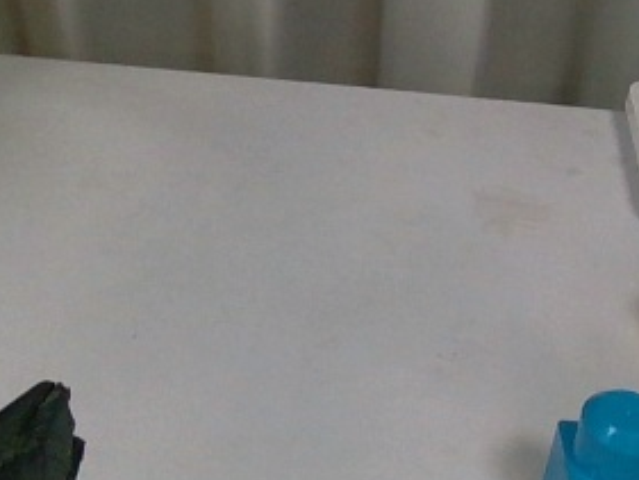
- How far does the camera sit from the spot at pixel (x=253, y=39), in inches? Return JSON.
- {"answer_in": 25}
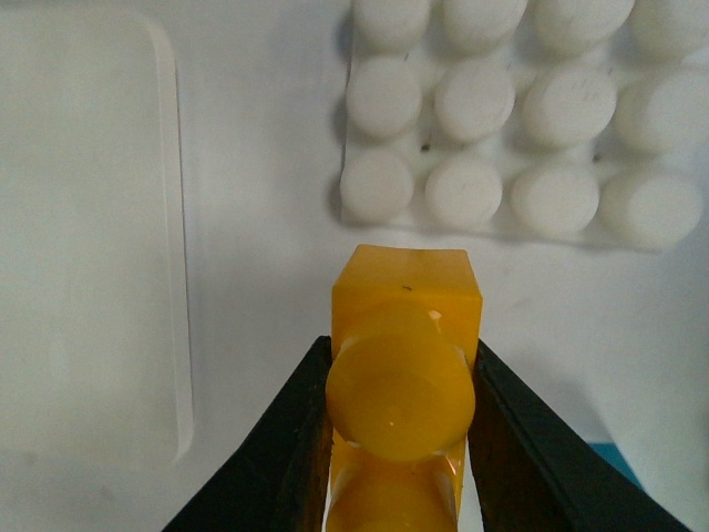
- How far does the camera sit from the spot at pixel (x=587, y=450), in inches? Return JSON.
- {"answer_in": 3}
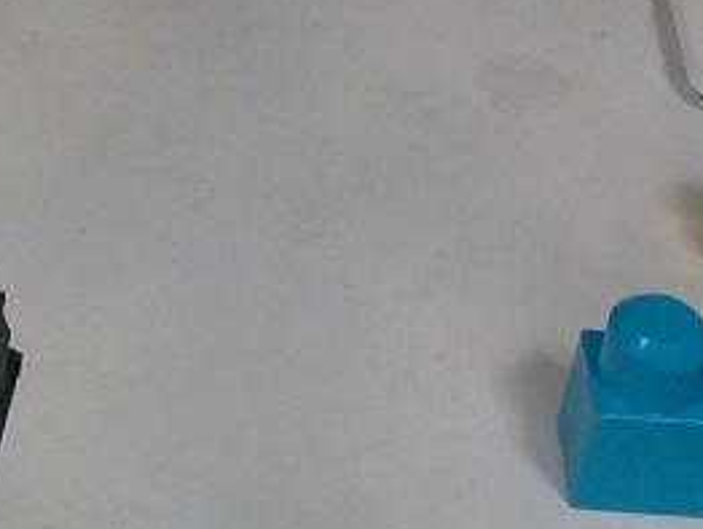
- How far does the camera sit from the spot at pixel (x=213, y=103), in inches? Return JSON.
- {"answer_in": 18}
